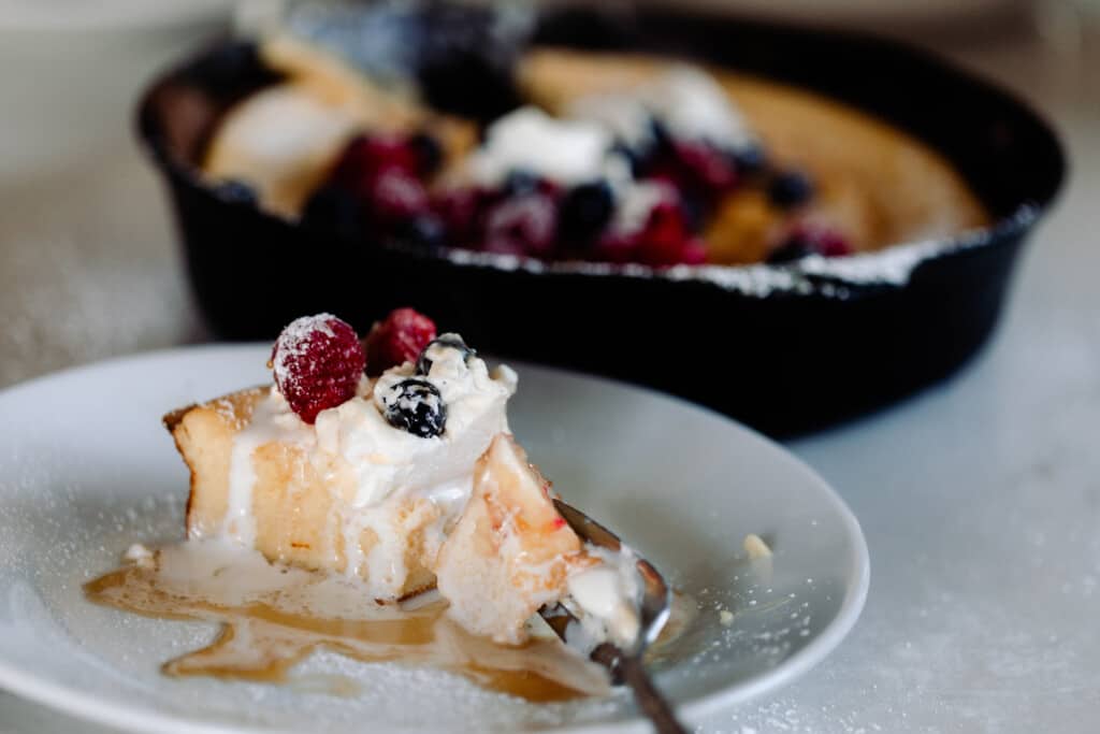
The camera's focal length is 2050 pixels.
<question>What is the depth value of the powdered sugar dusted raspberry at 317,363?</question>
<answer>Approximately 41.2 centimeters</answer>
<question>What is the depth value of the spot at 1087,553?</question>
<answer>Approximately 48.3 centimeters</answer>
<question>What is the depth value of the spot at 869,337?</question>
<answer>Approximately 50.0 centimeters</answer>
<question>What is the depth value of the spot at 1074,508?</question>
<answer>Approximately 50.5 centimeters</answer>
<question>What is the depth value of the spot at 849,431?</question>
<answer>Approximately 53.2 centimeters</answer>
